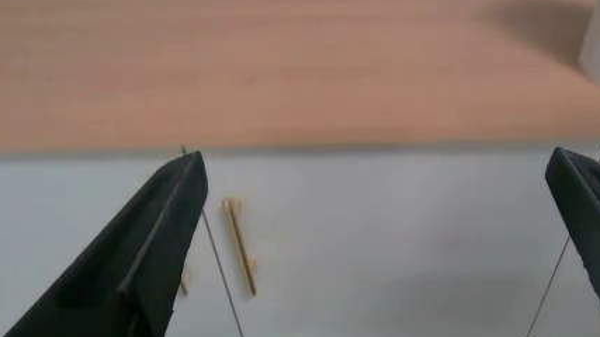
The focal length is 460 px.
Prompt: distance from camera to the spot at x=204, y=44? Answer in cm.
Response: About 57.1 cm.

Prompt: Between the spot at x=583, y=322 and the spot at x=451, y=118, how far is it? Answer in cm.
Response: About 42.7 cm.

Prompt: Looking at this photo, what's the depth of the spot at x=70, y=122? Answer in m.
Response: About 0.442 m.

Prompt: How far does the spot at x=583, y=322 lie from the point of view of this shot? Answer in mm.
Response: About 597 mm.

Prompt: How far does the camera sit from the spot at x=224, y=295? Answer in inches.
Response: About 23.7 in.

